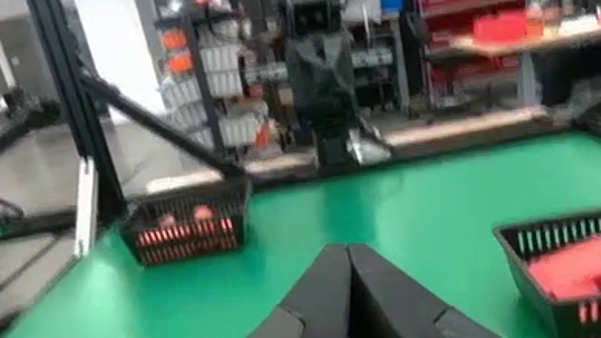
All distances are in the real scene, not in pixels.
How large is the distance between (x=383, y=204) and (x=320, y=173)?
0.153m

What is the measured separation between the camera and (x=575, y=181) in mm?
567

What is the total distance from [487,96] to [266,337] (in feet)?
12.573

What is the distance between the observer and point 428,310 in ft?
0.236

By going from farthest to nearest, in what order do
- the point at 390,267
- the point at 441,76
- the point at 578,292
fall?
the point at 441,76 > the point at 578,292 > the point at 390,267

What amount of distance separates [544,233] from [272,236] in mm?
302

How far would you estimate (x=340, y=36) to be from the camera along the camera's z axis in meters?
0.572

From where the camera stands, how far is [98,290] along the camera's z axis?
1.781 feet

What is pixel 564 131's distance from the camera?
0.724m

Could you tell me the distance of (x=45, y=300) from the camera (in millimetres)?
542

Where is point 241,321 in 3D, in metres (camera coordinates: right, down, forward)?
(-0.051, 0.133, 0.431)

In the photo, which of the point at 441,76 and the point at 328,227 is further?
the point at 441,76

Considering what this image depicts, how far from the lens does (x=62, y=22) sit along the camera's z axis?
0.698 meters

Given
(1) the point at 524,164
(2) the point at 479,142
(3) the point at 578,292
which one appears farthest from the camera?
(2) the point at 479,142

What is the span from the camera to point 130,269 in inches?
22.87

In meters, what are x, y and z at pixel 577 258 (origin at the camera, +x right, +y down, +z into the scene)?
(0.188, 0.061, 0.339)

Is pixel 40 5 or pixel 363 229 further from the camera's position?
pixel 40 5

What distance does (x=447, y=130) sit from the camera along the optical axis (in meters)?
0.819

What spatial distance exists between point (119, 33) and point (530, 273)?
490.6 cm

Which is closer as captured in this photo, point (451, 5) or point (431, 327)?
point (431, 327)

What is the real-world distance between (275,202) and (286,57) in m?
0.218

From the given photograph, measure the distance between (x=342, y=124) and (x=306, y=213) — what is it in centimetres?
16.6

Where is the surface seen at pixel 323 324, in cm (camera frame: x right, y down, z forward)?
(0.3, 2.1, 6.8)
